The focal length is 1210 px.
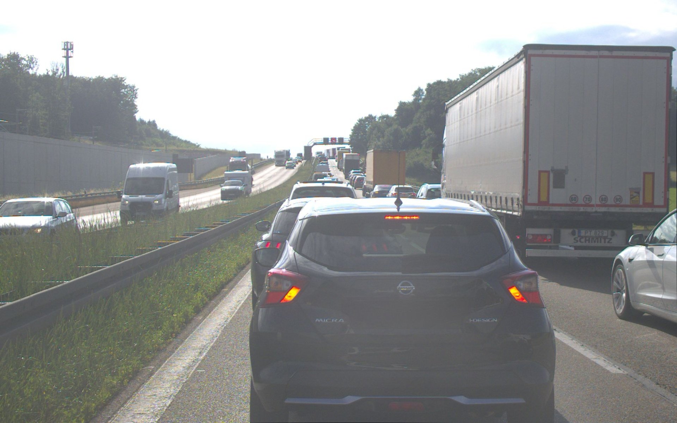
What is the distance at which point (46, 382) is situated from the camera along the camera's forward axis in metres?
7.50

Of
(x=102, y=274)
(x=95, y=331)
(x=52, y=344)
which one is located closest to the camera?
(x=52, y=344)

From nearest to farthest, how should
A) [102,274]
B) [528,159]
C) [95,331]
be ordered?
[95,331] → [102,274] → [528,159]

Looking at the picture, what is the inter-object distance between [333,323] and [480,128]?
74.3 ft

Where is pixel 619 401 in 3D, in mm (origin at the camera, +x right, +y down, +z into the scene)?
(2055, 1400, 8755)

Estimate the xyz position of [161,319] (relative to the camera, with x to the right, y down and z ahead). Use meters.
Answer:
(-1.83, 1.16, 12.63)

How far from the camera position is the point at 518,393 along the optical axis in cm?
650

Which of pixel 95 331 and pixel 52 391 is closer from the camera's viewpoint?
pixel 52 391

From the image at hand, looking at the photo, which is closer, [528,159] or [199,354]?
[199,354]

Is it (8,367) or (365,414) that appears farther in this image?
(8,367)

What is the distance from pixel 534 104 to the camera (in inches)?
820

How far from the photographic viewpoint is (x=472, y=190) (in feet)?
100

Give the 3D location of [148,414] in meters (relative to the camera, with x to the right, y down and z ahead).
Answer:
(-1.27, 1.40, 8.21)

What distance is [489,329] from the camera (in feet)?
21.2

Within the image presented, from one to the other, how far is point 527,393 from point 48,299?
4.04m

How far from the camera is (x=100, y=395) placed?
844 cm

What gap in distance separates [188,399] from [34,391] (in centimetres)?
150

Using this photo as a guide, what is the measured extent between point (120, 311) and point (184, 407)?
3580 mm

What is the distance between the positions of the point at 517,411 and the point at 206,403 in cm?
292

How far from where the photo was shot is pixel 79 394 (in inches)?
332

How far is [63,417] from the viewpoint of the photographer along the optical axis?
24.6 feet

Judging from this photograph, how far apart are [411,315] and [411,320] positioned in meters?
0.03

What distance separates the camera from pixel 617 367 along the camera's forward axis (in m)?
10.6
